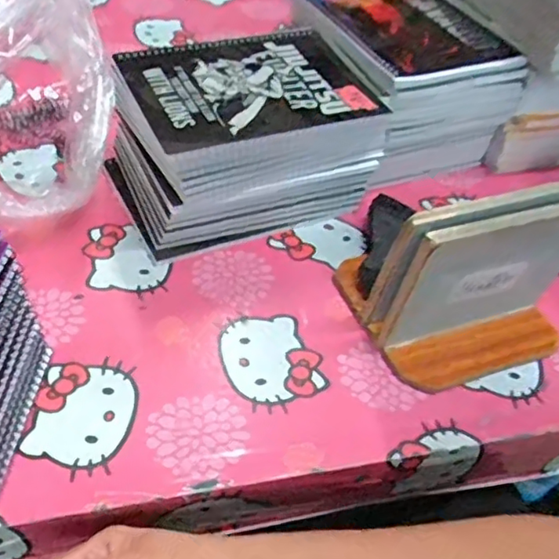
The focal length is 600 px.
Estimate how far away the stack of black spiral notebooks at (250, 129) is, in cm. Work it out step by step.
Edges: (115, 144), (385, 144)
Physical span: about 24.2 cm
Span in the image = 385 - 115 = 270 px
Distance from the camera = focal length * physical span / span in the image = 600 * 24.2 / 270 = 53.8 cm
